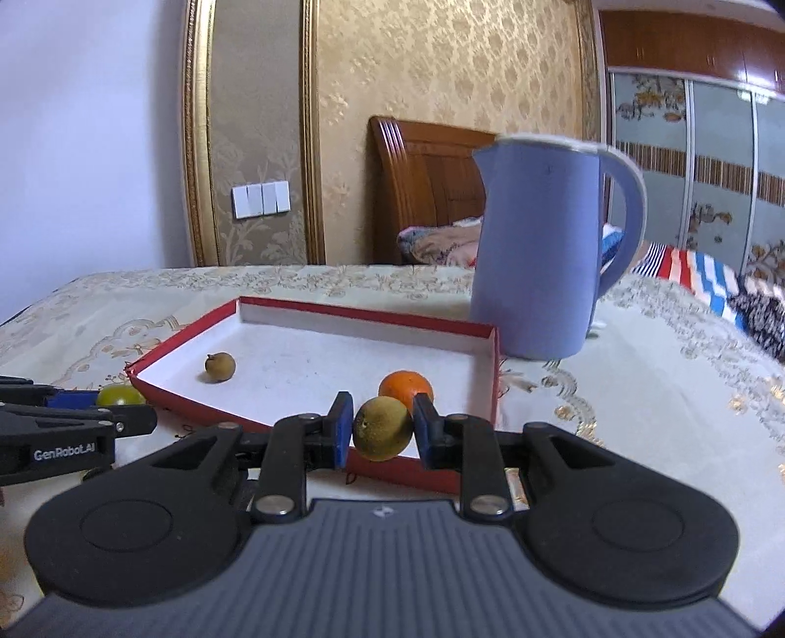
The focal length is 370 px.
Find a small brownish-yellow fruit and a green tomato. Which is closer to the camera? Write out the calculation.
Small brownish-yellow fruit: at (382, 426), depth ≈ 12.3 cm
Green tomato: at (118, 393), depth ≈ 18.4 cm
Depths: 12.3 < 18.4
Closer to the camera: small brownish-yellow fruit
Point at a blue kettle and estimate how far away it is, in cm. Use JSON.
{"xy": [538, 286], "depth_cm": 35.5}
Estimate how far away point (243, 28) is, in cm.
77.1
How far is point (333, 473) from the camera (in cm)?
24.1
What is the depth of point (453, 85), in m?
1.38
